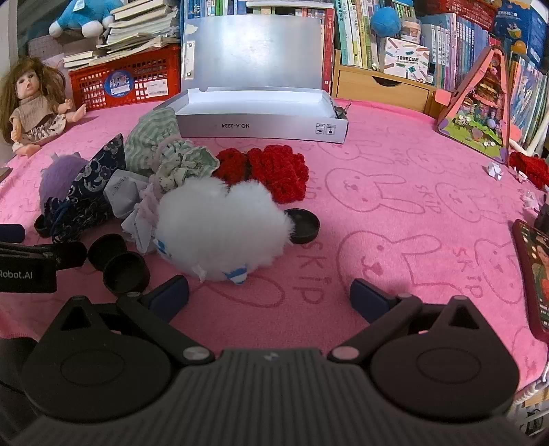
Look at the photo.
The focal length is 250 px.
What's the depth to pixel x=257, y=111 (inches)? Its depth is about 16.9 in.
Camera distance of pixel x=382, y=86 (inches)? Depth: 20.1 in.
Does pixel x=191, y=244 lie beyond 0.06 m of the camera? Yep.
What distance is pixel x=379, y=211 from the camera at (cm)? 22.4 cm from the camera.
